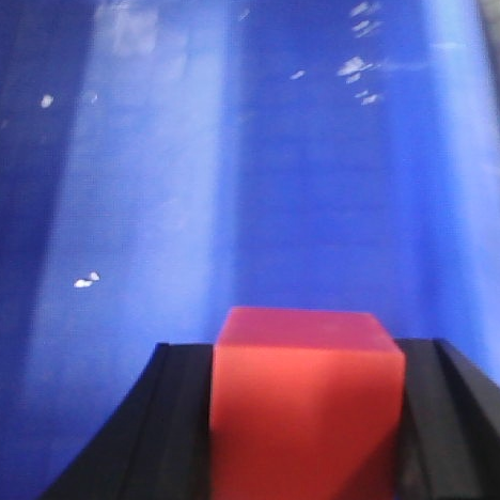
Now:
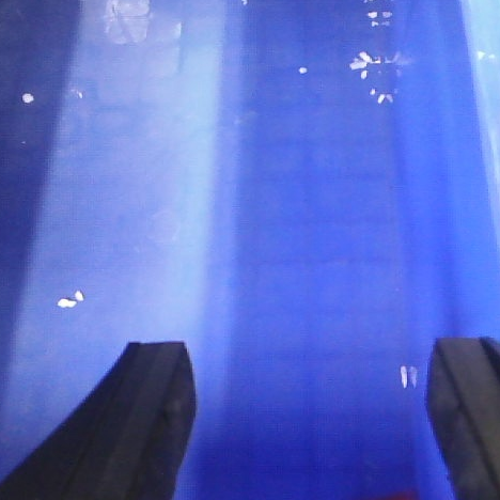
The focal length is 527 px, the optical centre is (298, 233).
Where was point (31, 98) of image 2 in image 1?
[50, 101]
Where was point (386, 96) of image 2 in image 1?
[377, 95]
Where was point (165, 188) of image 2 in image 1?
[172, 181]
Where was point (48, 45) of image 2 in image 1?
[64, 54]
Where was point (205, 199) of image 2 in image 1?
[210, 190]
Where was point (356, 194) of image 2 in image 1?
[348, 185]
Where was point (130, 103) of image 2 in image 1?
[140, 105]
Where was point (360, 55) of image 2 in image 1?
[353, 59]
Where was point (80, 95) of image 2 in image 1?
[94, 98]
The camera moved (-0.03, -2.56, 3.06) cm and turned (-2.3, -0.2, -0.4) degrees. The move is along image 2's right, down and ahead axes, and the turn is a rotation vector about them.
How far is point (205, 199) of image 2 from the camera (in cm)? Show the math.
Same point in image 1: (210, 190)
Lens distortion: small
With the camera's turn undone = (210, 190) rotated by (2.3, 0.2, 0.4) degrees = (212, 168)
Shift in y = 168 - 199 = -31 px
Pixels from centre = 168 - 233 = -65 px
Depth = (focal length · move down - pixels from centre · move ahead) / shift = (527 · (-2.56) - (-65) · 3.06) / (-31) = (-1349.12 - (-198.9)) / (-31) = -1150.22 / (-31) = 37.1 cm
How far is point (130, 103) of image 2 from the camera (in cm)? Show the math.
Same point in image 1: (140, 105)
Lens distortion: small
With the camera's turn undone = (140, 105) rotated by (2.3, 0.2, 0.4) degrees = (141, 81)
Shift in y = 81 - 103 = -22 px
Pixels from centre = 81 - 233 = -152 px
Depth = (focal length · move down - pixels from centre · move ahead) / shift = (527 · (-2.56) - (-152) · 3.06) / (-22) = (-1349.12 - (-465.12)) / (-22) = -884 / (-22) = 40.2 cm
